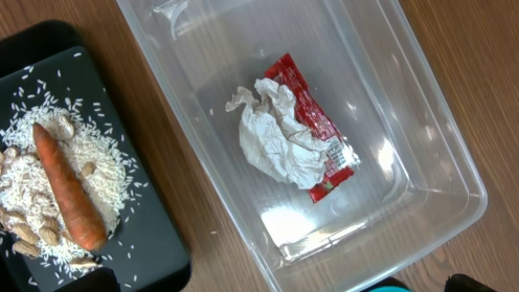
Going from the red wrapper at (283, 72) to the black tray at (45, 47) in camera left/right, up/down and forward/back terms: 0.23 m to the left, 0.03 m up and 0.02 m forward.
For the red wrapper at (283, 72) to get to the carrot at (83, 219), it must be dragged across the image to the left.
The vertical direction in the picture that takes the black tray at (45, 47) to the carrot at (83, 219) is down.
